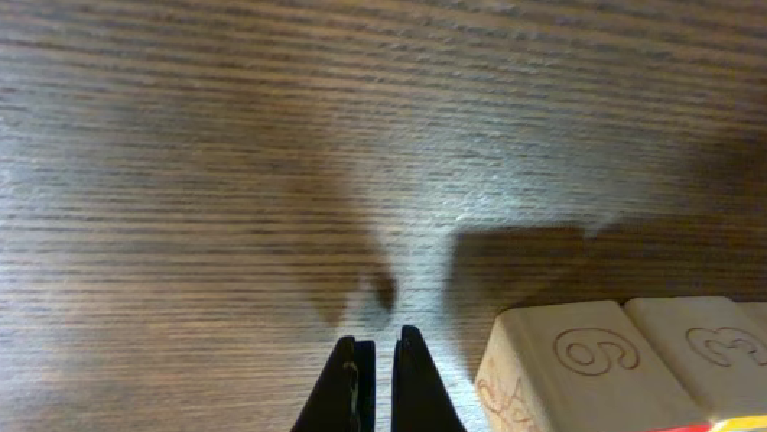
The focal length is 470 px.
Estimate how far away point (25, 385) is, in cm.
9.5
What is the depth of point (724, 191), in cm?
9.5
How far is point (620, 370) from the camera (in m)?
0.09
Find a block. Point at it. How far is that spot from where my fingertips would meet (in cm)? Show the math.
Where the fingertips would meet: at (361, 360), depth ≈ 9.5 cm
Block: at (582, 393), depth ≈ 8.3 cm
Ahead = object depth − fingertip depth = 8.3 − 9.5 = -1.2 cm
Right of the fingertips ≈ 4.0 cm
Down from the fingertips ≈ 0.2 cm
Total distance = √(ahead² + right² + down²) = √((-1.2)² + 4.0² + 0.2²) = 4.2 cm
